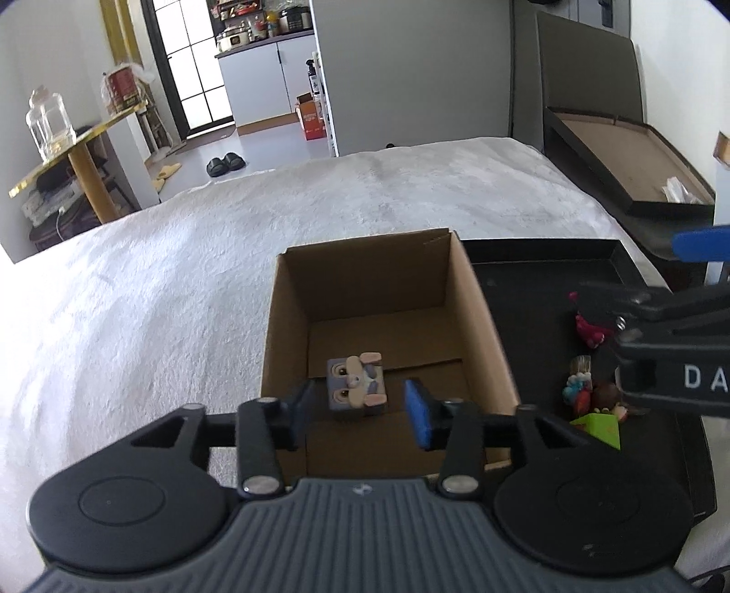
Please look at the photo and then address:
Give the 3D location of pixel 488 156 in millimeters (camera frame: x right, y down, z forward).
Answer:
(248, -287, 583)

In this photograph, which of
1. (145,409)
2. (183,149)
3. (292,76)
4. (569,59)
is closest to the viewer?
(145,409)

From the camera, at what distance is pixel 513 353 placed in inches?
11.76

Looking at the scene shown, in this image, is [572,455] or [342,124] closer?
[572,455]

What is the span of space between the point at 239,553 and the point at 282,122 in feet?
9.285

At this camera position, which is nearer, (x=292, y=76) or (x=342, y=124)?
(x=342, y=124)

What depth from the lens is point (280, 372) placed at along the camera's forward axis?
0.766ft

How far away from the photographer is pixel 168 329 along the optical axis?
37.9 cm

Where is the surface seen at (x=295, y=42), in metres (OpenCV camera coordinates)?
(-0.477, -1.913, 1.904)

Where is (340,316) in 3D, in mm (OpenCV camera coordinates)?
(-21, 12, 341)

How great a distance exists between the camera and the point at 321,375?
0.301m

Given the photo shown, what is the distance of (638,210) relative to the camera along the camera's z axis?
17.14 inches

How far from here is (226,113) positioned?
8.539 ft

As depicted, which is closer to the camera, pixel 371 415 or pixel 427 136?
pixel 371 415

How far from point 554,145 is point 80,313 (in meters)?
1.035

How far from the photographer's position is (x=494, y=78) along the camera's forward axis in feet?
4.196

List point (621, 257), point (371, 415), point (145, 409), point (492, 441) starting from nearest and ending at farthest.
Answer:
point (492, 441)
point (371, 415)
point (145, 409)
point (621, 257)

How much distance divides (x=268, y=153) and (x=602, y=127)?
1.907 metres

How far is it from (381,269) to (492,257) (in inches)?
6.19

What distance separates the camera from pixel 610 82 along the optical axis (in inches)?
22.32

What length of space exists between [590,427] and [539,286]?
18.9 centimetres

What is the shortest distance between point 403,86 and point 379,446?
5.067 feet

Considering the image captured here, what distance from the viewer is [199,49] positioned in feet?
6.843
